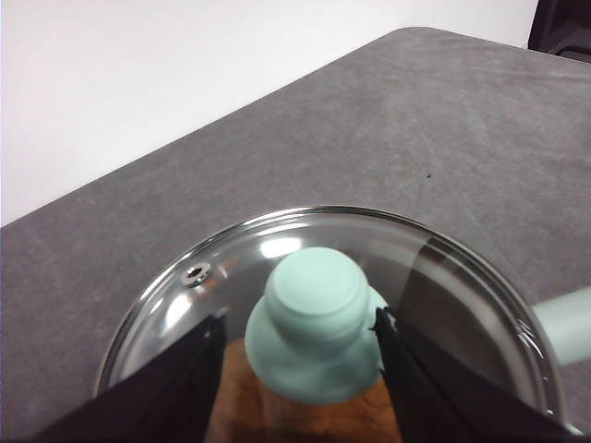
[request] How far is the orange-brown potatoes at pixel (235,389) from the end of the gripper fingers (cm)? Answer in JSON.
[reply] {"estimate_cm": 5.0}
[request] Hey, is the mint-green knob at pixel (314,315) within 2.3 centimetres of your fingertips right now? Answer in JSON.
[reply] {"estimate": true}
